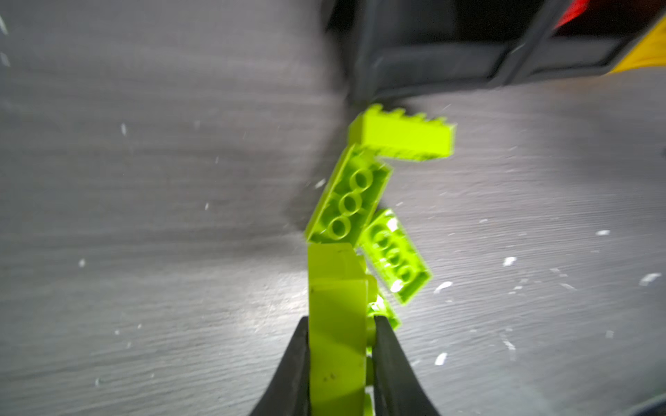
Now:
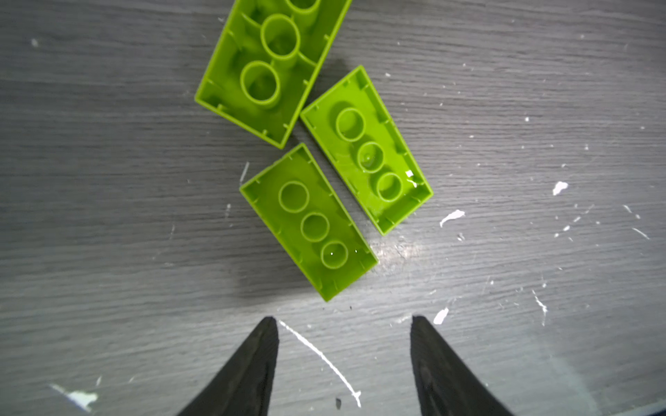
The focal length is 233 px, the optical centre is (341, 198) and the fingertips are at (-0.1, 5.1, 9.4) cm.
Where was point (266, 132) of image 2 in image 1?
[338, 249]
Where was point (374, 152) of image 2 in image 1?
[396, 254]
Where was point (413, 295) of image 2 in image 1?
[422, 344]
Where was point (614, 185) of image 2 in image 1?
[544, 256]
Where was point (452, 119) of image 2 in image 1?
[439, 225]
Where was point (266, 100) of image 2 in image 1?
[342, 235]
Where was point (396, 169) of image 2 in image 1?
[410, 263]
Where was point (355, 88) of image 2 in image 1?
[385, 219]
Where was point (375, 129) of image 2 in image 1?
[396, 241]
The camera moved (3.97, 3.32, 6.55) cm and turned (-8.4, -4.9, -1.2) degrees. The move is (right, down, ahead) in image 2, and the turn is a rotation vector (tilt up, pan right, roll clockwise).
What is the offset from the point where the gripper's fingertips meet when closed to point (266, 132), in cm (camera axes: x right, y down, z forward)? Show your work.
Same point in image 1: (338, 249)
Lens distortion: small
Corrected for the turn = (338, 249) rotated by (8.4, 4.9, 1.2) degrees = (357, 214)
Parallax in x = 357 - 266 = 91 px
Pixels from centre = 357 - 341 = 16 px
Depth = (focal length * move right - pixels from centre * move ahead) / parallax = (233 * 3.97 - 16 * 6.55) / 91 = (925.01 - 104.8) / 91 = 820.21 / 91 = 9.0 cm
Right of the camera ≈ -2.9 cm
Down from the camera ≈ -2.4 cm
From the fingertips = (right, down, depth) - fingertips = (-2.9, -2.4, 9.0) - (-0.1, 5.1, 9.4) = (-2.8, -7.5, -0.4) cm
Would the fingertips close on that exact spot? no
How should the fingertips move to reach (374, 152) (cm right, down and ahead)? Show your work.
Same point in image 1: (396, 254)
Lens distortion: small, but non-square pixels can throw off triangulation
Depth by eye ≈ 10.7 cm
Right of the camera = (x - centre x) * depth / focal length = (374 - 341) * 10.7 / 233 = 1.5 cm
Down from the camera = (y - centre y) * depth / focal length = (152 - 198) * 10.7 / 233 = -2.1 cm
From the fingertips = (right, down, depth) - fingertips = (1.5, -2.1, 10.7) - (-0.1, 5.1, 9.4) = (1.6, -7.2, 1.3) cm
Would the fingertips close on that exact spot? no
